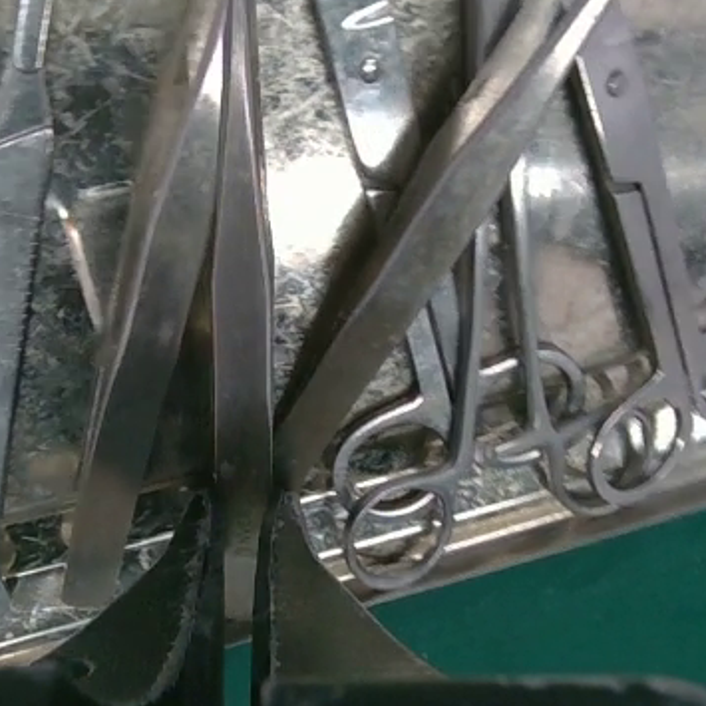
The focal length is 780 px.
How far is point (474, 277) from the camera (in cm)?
13.3
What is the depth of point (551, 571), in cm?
18.3
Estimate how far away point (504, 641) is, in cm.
19.3
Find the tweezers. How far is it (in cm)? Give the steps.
Position in the image: (446, 203)
Edges: (426, 152), (491, 194)
Span in the image = √((491 − 426)² + (194 − 152)²) = 77 px
Real span ≈ 1.2 cm
Distance = focal length × real span ÷ span in the image = 780 × 1.2 ÷ 77 = 12.2 cm
